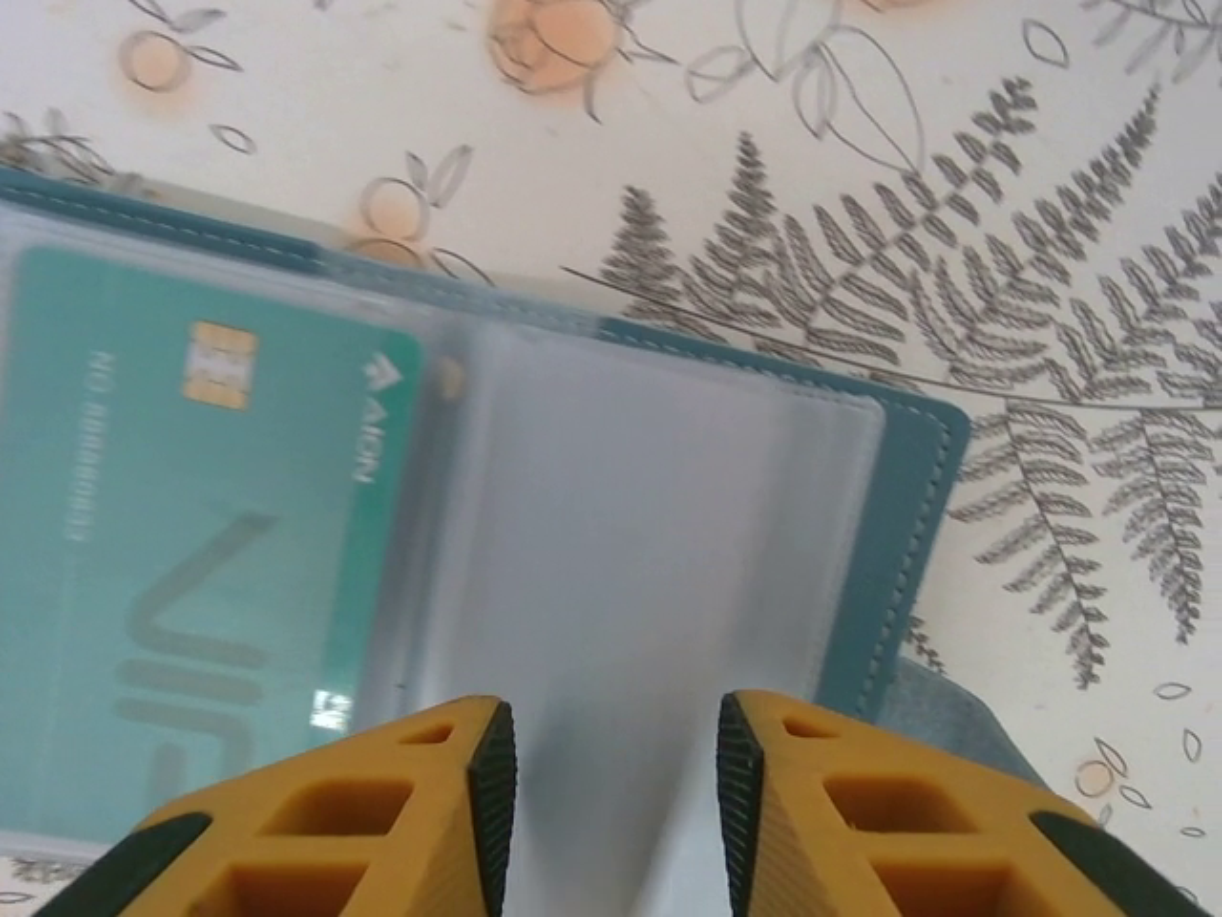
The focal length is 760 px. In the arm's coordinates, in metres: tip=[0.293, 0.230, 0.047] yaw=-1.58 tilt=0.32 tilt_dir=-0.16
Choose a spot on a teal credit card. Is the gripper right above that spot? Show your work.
Teal credit card: pixel (205, 438)
Going straight down, the gripper lands at: (608, 646)
Error right in the picture ≈ -0.058 m
Error up in the picture ≈ 0.034 m
Picture right, in the arm's axes = (cos(yaw), sin(yaw)) = (cos(-1.58), sin(-1.58)) = (-0.009, -1.000)
Picture up, in the arm's axes = (-sin(yaw), cos(yaw)) = (1.000, -0.009)
Move = error right × picture right + error up × picture up = -0.058 × (-0.009, -1.000) + 0.034 × (1.000, -0.009) = (0.035, 0.058) m
Target = tip + move = (0.293, 0.230) + (0.035, 0.058) = (0.328, 0.288) m
Distance to move = √(0.035² + 0.058²) = 0.068 m
Lined up (within 0.02 m)? 0.068 ≥ 0.02, so no
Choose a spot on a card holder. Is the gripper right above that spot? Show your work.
Card holder: pixel (608, 524)
Going straight down, the gripper lands at: (608, 646)
Error right in the picture ≈ 0.000 m
Error up in the picture ≈ 0.020 m
Picture right, in the arm's axes = (cos(yaw), sin(yaw)) = (cos(-1.58), sin(-1.58)) = (-0.009, -1.000)
Picture up, in the arm's axes = (-sin(yaw), cos(yaw)) = (1.000, -0.009)
Move = error right × picture right + error up × picture up = 0.000 × (-0.009, -1.000) + 0.020 × (1.000, -0.009) = (0.020, 0.000) m
Target = tip + move = (0.293, 0.230) + (0.020, 0.000) = (0.313, 0.230) m
Distance to move = √(0.020² + 0.000²) = 0.02000 m
Lined up (within 0.02 m)? 0.02000 ≥ 0.02, so no
